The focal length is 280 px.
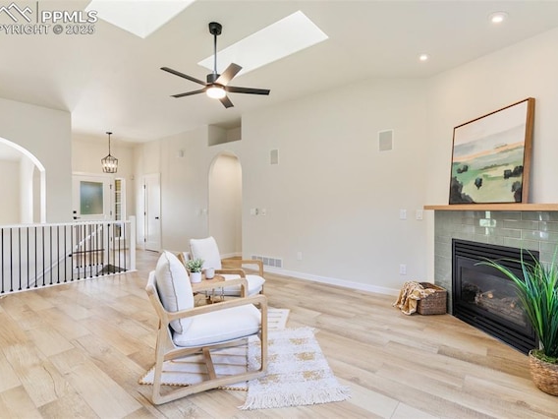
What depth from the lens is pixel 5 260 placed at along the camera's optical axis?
511cm

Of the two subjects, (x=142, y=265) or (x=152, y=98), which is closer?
(x=152, y=98)

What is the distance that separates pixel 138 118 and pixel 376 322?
5931 mm

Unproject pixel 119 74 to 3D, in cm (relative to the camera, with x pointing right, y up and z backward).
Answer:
(-219, 186, -395)

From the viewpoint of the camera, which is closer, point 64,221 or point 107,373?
point 107,373

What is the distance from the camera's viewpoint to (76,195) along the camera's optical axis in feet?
26.4

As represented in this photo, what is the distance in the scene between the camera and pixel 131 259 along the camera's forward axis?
547 cm

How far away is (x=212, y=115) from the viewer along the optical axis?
5902mm

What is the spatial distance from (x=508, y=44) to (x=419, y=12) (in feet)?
3.54

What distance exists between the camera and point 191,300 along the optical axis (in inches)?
78.5

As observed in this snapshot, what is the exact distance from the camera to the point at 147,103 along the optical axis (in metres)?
5.14

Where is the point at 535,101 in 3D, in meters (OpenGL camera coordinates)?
(2.34, 0.98, -2.48)

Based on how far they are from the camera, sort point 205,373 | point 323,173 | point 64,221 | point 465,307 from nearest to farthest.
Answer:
1. point 205,373
2. point 465,307
3. point 323,173
4. point 64,221

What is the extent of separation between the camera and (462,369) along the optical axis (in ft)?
7.07

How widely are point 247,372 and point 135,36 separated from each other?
346 cm

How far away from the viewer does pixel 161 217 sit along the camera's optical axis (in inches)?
311

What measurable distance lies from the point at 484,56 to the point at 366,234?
251 cm

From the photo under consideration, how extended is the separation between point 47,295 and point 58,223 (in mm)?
1318

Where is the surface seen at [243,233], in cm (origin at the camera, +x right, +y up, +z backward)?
(-73, -50, -582)

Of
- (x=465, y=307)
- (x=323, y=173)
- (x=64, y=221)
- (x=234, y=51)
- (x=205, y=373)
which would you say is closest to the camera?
(x=205, y=373)

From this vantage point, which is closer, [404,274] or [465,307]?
[465,307]

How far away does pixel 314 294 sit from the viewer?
13.1 feet

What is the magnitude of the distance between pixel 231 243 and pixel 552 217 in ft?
19.9
